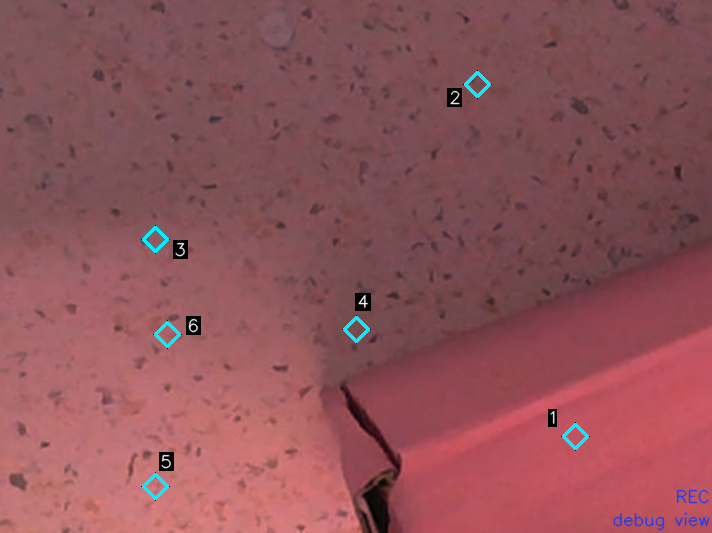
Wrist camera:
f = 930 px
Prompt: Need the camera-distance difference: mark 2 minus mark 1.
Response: From the camera, mark 2 is more distant than mark 1 by 13.4 cm.

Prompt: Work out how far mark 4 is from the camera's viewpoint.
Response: The scene depth at mark 4 is 21.8 cm.

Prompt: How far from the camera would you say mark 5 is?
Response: The scene depth at mark 5 is 21.4 cm.

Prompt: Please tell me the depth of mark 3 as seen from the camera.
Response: From the lens, mark 3 is about 21.4 cm away.

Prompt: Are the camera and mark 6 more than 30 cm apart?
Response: no

